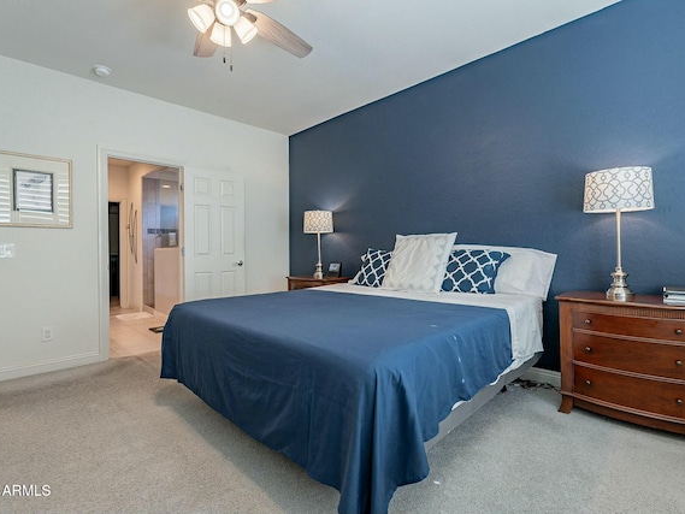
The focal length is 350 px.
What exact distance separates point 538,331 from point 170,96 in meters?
4.14

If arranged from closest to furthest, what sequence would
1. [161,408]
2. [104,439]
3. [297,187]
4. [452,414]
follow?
[452,414] → [104,439] → [161,408] → [297,187]

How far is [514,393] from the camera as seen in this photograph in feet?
8.37

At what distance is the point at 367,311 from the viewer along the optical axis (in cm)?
210

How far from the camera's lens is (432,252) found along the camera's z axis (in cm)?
299

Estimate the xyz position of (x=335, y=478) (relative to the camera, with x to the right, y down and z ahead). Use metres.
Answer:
(-0.03, 0.79, 1.26)

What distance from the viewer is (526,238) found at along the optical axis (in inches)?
113

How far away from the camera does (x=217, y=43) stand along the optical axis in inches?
87.8

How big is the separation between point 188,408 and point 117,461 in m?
0.59

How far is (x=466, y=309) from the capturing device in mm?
2078

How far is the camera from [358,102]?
4.02 meters

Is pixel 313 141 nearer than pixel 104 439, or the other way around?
pixel 104 439

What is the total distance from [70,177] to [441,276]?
346cm

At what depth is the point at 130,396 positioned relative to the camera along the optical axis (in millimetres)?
2557

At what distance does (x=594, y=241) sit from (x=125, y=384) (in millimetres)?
3689

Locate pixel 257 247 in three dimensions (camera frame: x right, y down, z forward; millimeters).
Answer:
(-1160, -130, 4812)

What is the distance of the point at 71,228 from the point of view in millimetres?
3305

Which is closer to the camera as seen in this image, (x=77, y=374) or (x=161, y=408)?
(x=161, y=408)

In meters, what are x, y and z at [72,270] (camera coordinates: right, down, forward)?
(-2.51, 0.12, 3.33)

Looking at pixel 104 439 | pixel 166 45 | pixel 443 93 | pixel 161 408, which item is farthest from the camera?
pixel 443 93

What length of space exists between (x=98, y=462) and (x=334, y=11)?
9.83ft

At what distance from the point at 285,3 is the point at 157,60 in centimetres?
143

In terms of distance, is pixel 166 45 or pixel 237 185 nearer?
pixel 166 45
